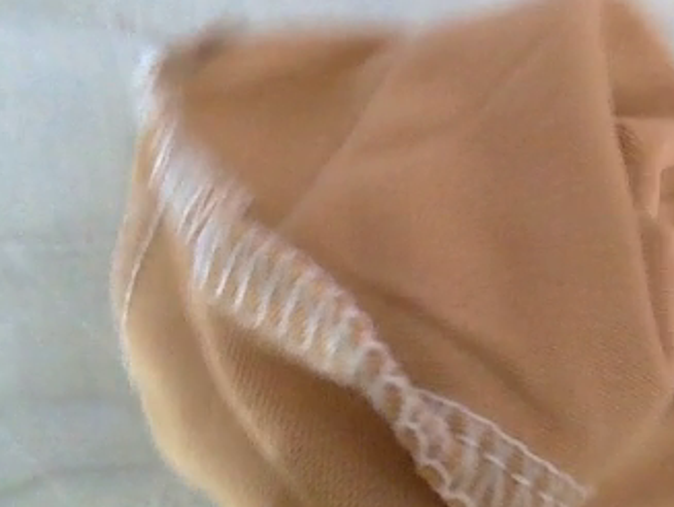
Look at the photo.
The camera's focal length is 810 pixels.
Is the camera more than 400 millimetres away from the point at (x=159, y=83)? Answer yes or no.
No
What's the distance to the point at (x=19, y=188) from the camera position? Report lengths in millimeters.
159 millimetres or so.
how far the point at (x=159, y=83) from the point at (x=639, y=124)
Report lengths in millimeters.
Around 98 millimetres.
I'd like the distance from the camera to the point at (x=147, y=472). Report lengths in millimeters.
I'd say 164 millimetres.
